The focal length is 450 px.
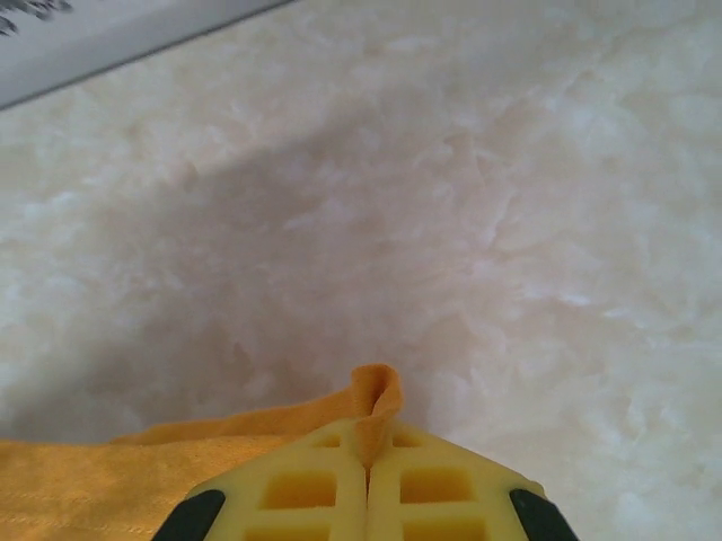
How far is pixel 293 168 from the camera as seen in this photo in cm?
25.5

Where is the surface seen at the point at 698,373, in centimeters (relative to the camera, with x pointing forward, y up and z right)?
(21.8, -4.9, 16.8)

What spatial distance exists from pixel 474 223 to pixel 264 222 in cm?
11.7

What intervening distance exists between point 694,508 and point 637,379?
6.5 cm

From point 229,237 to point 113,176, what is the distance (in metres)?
0.086

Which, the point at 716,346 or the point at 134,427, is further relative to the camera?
the point at 134,427

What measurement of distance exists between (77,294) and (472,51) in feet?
0.893

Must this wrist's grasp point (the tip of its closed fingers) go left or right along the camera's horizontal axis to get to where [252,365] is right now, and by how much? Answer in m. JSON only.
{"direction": "left", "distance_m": 0.062}

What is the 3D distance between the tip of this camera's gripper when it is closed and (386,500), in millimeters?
31

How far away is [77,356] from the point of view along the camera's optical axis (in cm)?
26.3

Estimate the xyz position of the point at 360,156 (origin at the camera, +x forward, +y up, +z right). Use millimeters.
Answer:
(250, 67, 0)

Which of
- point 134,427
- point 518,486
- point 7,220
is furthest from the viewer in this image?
point 7,220

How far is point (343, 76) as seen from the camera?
0.256m

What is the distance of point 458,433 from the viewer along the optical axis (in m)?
0.231

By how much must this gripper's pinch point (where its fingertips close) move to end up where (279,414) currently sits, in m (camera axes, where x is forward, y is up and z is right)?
(0.147, -0.040, -0.045)

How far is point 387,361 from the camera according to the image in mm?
239

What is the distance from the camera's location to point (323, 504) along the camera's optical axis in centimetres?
7.2

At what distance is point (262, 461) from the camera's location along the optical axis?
73 mm

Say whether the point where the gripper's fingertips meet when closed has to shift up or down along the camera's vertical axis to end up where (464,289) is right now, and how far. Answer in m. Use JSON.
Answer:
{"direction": "up", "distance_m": 0.028}

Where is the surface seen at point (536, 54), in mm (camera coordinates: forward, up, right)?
(242, 122, 97)

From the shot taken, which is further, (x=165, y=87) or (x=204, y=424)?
(x=165, y=87)

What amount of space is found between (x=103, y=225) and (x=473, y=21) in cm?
24.8

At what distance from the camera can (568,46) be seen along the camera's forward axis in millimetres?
241

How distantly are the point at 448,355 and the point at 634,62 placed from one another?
0.610 ft

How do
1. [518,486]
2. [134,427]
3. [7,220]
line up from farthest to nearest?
1. [7,220]
2. [134,427]
3. [518,486]

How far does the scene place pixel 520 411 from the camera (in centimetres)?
22.8
